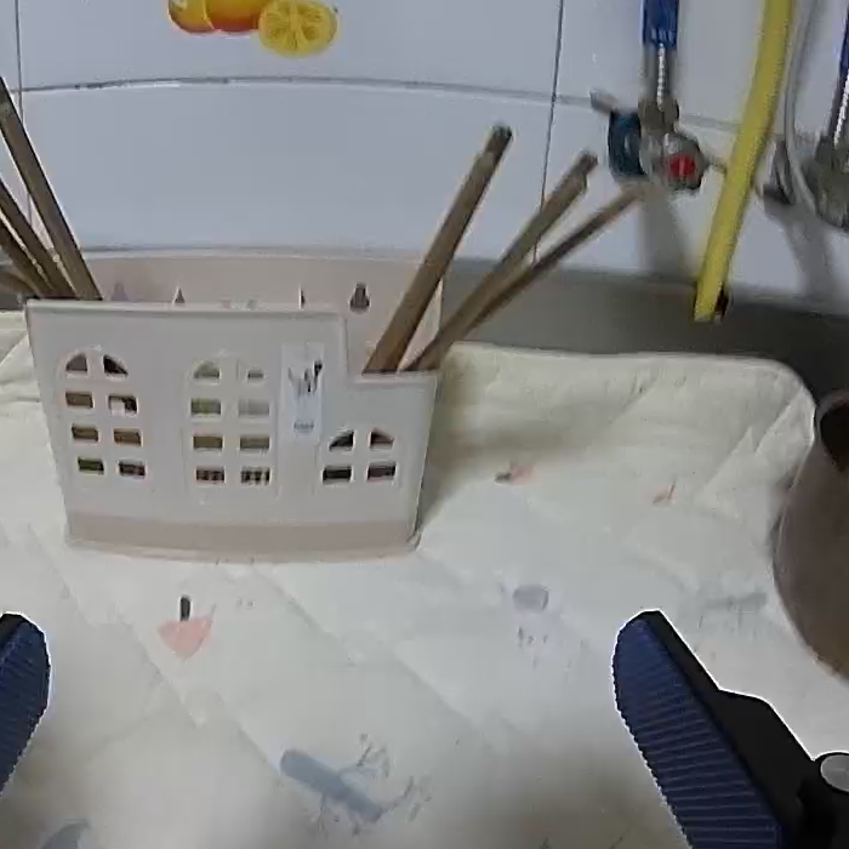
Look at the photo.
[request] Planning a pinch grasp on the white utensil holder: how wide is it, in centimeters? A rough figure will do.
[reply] 19
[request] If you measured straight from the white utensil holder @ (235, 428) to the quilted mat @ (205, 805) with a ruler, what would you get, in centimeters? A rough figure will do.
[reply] 17
